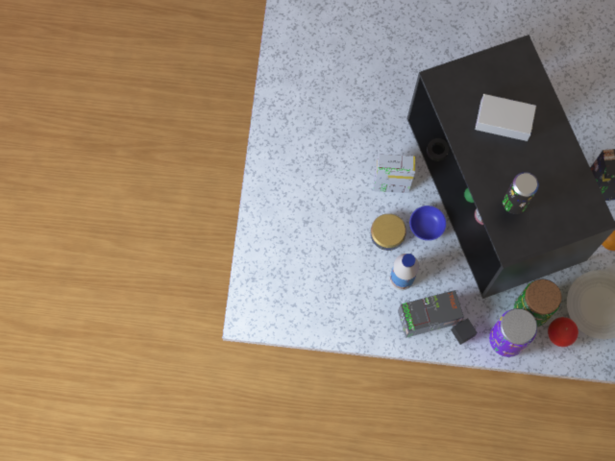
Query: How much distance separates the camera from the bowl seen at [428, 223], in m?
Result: 2.99 m.
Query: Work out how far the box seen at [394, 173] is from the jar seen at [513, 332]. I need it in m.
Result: 0.46 m.
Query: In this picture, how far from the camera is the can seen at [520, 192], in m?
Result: 2.58 m.
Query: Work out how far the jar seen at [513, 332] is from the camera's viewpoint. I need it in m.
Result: 2.77 m.
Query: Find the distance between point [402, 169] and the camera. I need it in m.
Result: 2.87 m.
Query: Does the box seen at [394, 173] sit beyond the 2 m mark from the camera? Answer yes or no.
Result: Yes.
